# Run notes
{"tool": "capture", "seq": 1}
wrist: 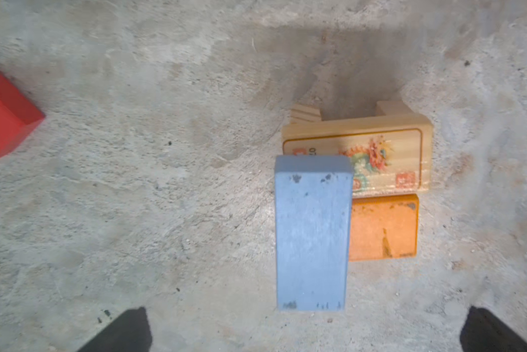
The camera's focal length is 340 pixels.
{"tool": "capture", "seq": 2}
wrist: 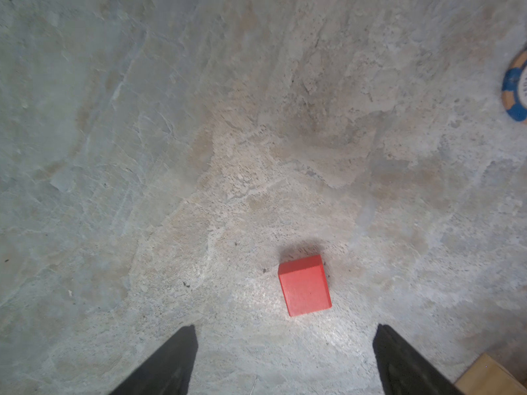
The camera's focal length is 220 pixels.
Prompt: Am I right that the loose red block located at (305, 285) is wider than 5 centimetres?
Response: No.

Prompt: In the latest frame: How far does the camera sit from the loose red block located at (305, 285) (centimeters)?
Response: ~14.2 centimetres.

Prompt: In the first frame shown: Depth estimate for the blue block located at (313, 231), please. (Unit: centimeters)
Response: ~12.8 centimetres.

